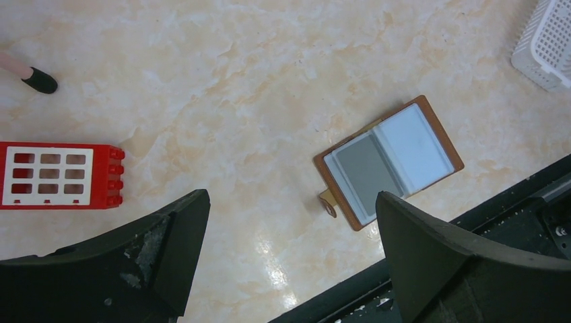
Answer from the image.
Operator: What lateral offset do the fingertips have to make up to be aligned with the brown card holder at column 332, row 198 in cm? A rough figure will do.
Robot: right: 5 centimeters
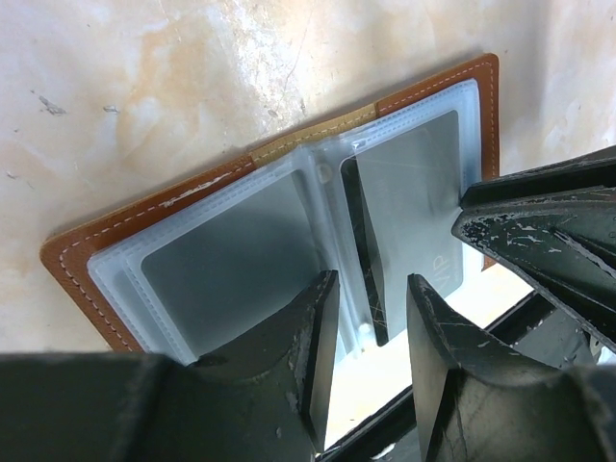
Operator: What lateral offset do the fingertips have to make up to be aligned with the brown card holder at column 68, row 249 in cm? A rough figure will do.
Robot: left: 8 centimeters
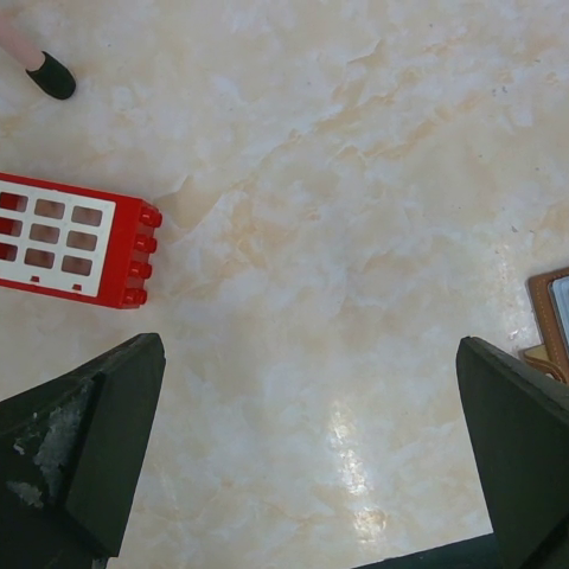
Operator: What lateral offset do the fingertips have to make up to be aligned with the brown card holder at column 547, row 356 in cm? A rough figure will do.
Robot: right: 15 centimeters
